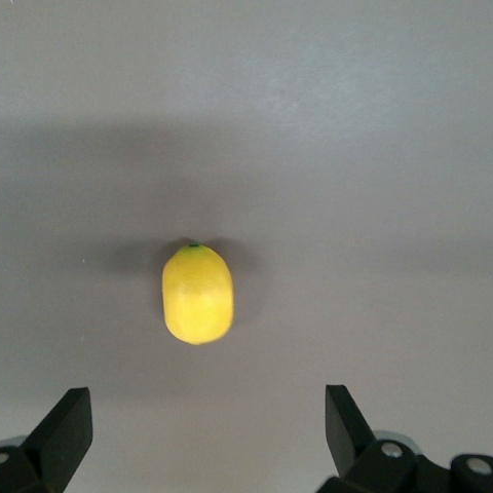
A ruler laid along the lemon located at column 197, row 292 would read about 86mm.
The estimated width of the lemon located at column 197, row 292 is 58mm.
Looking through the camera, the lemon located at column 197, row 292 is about 314mm away.
